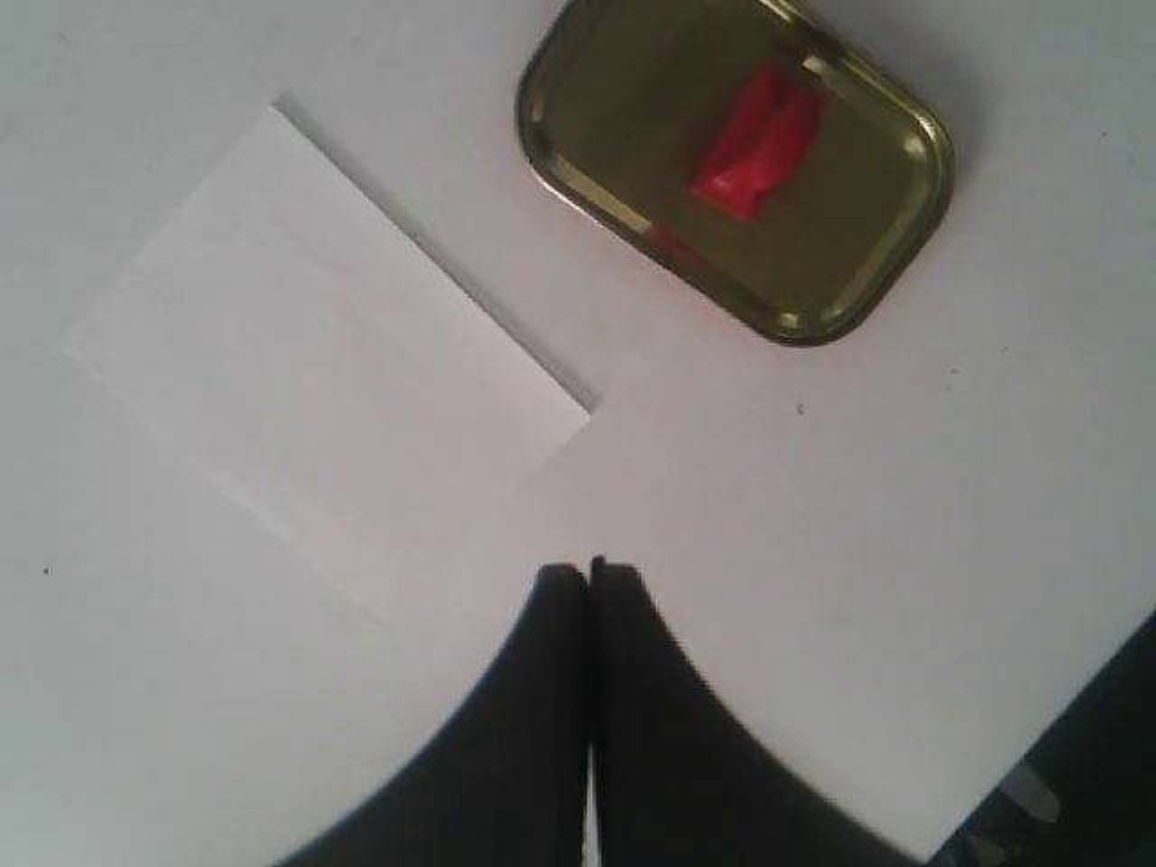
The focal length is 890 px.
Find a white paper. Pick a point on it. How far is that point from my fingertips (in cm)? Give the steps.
Where the fingertips would meet: at (587, 629), depth ≈ 12.0 cm
White paper: at (279, 333), depth ≈ 29.3 cm
Forward = object depth − fingertip depth = 29.3 − 12.0 = 17.3 cm
Right of the fingertips ≈ -9.9 cm
Down from the fingertips ≈ -5.1 cm
Straight-line distance = √(forward² + right² + down²) = √(17.3² + (-9.9)² + (-5.1)²) = 20.6 cm
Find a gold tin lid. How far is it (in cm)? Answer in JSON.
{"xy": [633, 85], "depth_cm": 27.9}
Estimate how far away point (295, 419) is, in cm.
29.9
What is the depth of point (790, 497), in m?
0.309
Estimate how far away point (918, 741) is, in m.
0.327
